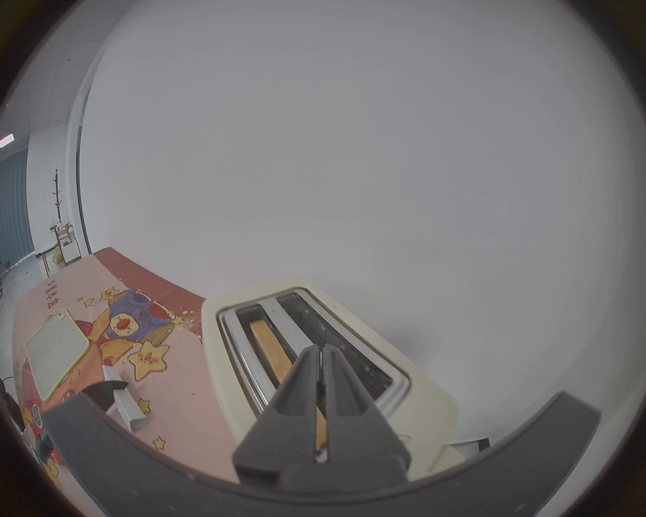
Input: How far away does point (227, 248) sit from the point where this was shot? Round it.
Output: 29 centimeters
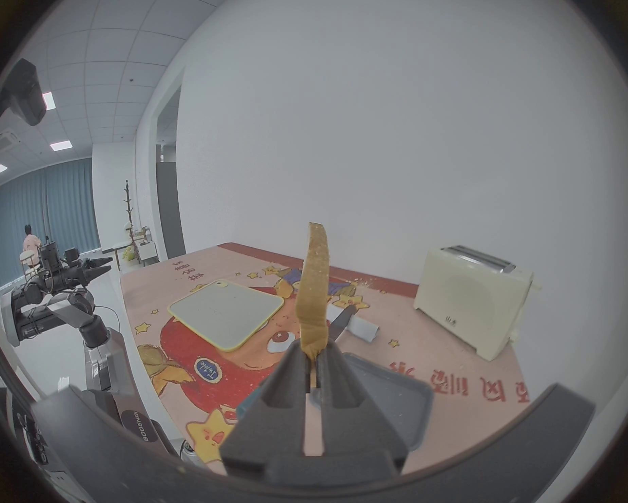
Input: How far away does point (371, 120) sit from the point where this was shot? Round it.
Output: 45 centimeters
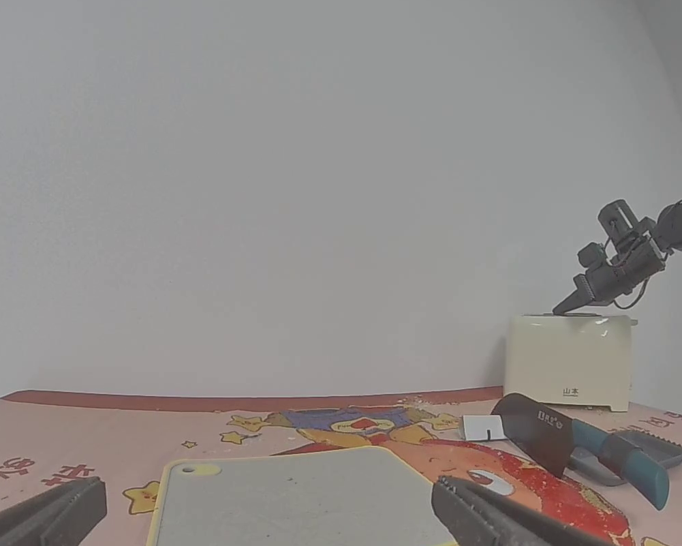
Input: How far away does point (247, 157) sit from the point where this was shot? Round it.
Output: 68 centimeters
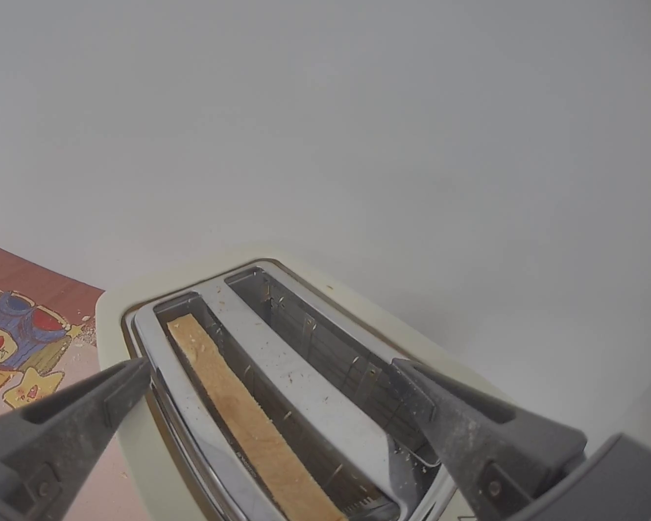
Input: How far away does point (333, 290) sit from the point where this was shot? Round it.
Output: 15 centimeters
